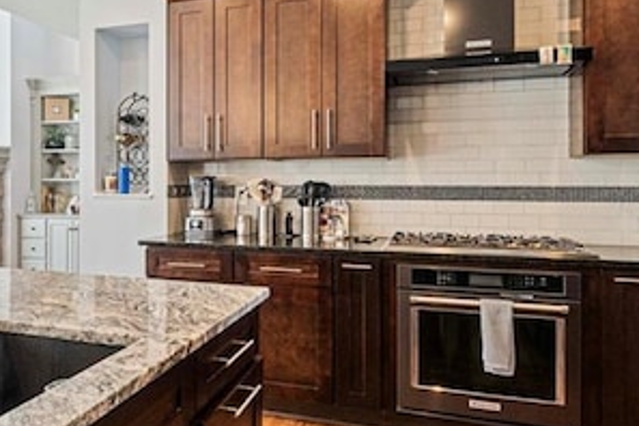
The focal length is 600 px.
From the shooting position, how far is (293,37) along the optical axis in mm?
3430

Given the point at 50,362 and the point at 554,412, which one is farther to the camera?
the point at 554,412

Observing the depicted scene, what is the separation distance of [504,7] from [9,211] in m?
5.68

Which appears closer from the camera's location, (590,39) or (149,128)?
(590,39)

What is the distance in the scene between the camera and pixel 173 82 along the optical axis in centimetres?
361

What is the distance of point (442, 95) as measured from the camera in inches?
144

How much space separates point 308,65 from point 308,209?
85 centimetres

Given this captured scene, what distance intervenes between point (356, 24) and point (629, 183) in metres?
1.67

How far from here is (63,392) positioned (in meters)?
0.93

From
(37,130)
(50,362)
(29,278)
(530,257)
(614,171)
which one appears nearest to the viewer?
(50,362)

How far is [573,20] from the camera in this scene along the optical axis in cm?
344

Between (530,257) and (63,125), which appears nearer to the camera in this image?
(530,257)

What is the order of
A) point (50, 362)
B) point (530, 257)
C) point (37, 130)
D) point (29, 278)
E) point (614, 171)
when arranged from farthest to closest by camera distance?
point (37, 130)
point (614, 171)
point (530, 257)
point (29, 278)
point (50, 362)

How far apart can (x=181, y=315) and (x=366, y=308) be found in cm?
176

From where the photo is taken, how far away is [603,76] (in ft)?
10.3

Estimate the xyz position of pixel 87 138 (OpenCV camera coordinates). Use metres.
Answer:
(-1.56, -0.50, 3.79)

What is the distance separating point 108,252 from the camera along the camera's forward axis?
3.82m

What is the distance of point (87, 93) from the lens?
12.4 ft

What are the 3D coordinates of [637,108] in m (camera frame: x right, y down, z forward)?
(1.48, -0.51, 3.12)

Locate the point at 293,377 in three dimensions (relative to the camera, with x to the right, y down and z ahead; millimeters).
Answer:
(-160, 857, 3238)

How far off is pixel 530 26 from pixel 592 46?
1.56 feet

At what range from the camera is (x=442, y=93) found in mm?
3646

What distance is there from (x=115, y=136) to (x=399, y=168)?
192cm
